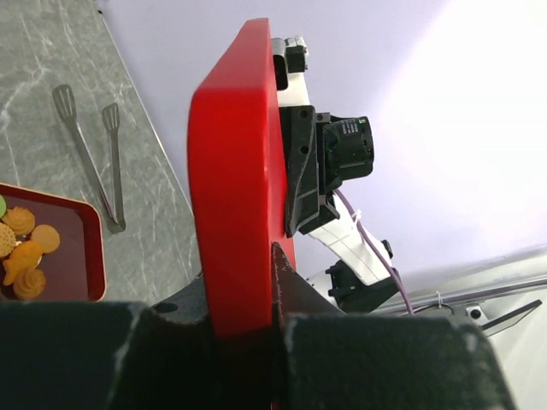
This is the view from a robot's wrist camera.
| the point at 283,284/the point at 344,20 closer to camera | point at 283,284 |
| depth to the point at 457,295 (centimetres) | 86.9 |
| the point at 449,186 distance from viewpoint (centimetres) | 83.8 |
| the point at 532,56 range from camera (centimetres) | 71.5 |
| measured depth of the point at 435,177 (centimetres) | 83.5 |
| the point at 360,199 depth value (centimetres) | 88.7 |
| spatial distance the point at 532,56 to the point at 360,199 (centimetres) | 48.0 |
